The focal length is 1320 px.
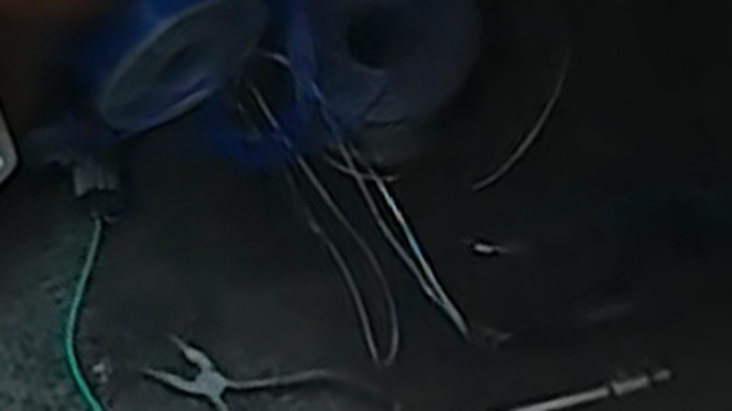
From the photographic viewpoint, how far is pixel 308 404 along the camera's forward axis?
64.4cm

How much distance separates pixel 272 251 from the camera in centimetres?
67.8

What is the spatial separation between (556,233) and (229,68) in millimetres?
194

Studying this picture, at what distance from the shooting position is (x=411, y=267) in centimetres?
66.9

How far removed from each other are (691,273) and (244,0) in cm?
26.3

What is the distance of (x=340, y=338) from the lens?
660 millimetres

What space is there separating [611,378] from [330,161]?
0.178 meters

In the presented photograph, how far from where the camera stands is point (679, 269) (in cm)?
65.1

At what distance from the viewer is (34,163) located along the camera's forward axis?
0.707 m

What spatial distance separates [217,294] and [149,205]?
61mm

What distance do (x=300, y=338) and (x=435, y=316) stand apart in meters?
0.068

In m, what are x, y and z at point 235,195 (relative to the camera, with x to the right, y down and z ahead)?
(-0.067, -0.005, 0.683)

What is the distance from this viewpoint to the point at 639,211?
66.6 centimetres

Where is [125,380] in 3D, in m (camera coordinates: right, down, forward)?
(-0.117, 0.085, 0.660)

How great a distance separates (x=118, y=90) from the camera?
65.5 cm

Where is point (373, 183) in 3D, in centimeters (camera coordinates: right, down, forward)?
(0.4, -1.1, 67.8)

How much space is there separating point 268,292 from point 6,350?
0.133 metres

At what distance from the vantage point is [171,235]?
68.9 centimetres
